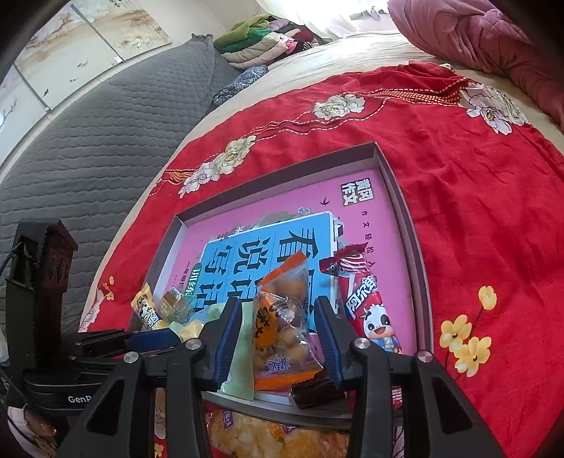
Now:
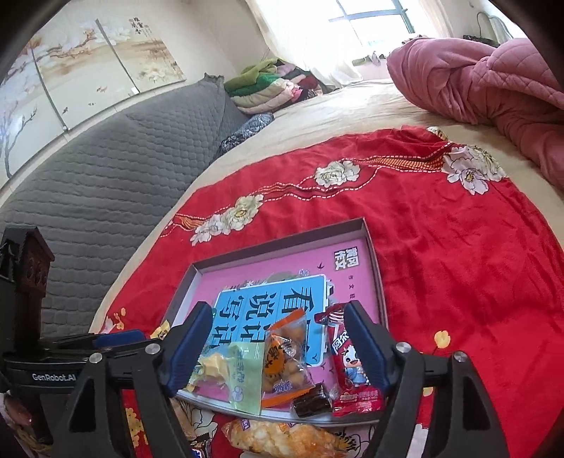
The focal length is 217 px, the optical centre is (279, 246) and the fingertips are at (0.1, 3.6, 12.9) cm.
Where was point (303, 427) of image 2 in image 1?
[304, 434]
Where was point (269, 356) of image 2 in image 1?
[258, 322]
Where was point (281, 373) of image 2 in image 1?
[275, 345]
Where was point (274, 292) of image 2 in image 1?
[268, 237]
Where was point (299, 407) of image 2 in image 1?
[301, 397]
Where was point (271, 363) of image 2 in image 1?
[262, 332]
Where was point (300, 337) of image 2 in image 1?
[300, 293]
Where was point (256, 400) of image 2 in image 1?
[247, 382]
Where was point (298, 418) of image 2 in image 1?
[299, 414]
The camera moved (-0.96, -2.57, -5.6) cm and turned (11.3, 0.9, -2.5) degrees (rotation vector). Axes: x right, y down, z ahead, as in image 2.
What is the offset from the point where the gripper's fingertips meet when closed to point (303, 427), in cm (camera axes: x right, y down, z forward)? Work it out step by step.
Match in image 1: (304, 434)
Lens distortion: noticeable, but triangulation still works here
Corrected for the turn = (304, 434) rotated by (-11.3, -0.9, 2.5) degrees = (295, 527)
Shift in y = 527 − 427 = 100 px
Pixels from centre = 527 − 246 = 281 px
Depth = (focal length × move down − pixels from centre × move ahead) ÷ shift = (217 × (-2.57) − 281 × (-5.6)) ÷ 100 = (-557.69 − (-1573.6)) ÷ 100 = 1015.91 ÷ 100 = 10.2 cm
Right of the camera ≈ 1.5 cm
Down from the camera ≈ 11.5 cm
From the fingertips = (right, down, depth) − fingertips = (1.5, 11.5, 10.2) − (0.1, 3.6, 12.9) = (1.4, 7.9, -2.7) cm
Would closing now pinch that exact spot? no
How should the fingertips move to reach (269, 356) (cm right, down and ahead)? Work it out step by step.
Match in image 1: (258, 322)
Lens distortion: small
Corrected for the turn = (258, 322) rotated by (-11.3, -0.9, 2.5) degrees = (248, 373)
Shift in x = 248 − 269 = -21 px
Pixels from centre = 248 − 279 = -31 px
Depth = (focal length × move right − pixels from centre × move ahead) ÷ shift = (217 × (-0.96) − (-31) × (-5.6)) ÷ (-21) = (-208.32 − 173.6) ÷ (-21) = -381.92 ÷ (-21) = 18.2 cm
Right of the camera ≈ -0.9 cm
Down from the camera ≈ 10.2 cm
From the fingertips = (right, down, depth) − fingertips = (-0.9, 10.2, 18.2) − (0.1, 3.6, 12.9) = (-1.0, 6.6, 5.3) cm
Would closing now pinch that exact spot? no
